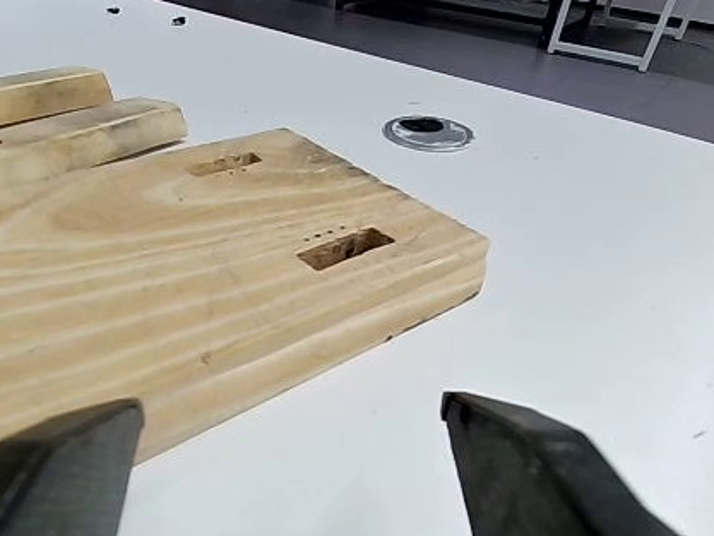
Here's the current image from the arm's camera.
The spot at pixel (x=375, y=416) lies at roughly 6.3 inches from the camera.
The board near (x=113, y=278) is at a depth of 6.6 inches.
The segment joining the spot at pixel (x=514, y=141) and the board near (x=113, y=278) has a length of 10.2 inches.
